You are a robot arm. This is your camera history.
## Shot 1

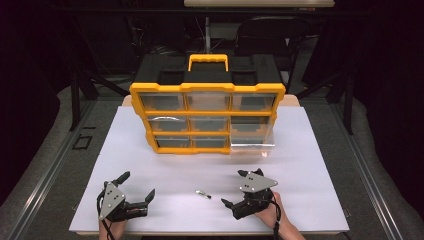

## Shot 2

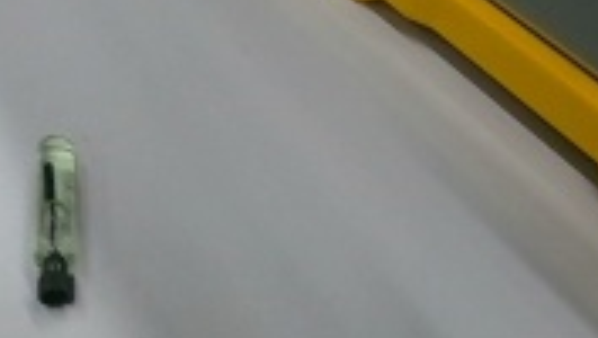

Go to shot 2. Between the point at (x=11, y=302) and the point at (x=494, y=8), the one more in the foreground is the point at (x=11, y=302).
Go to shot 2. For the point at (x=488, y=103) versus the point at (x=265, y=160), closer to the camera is the point at (x=265, y=160).
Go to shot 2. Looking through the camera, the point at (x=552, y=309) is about 20.3 cm away.
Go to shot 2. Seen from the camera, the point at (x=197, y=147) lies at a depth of 22.0 cm.
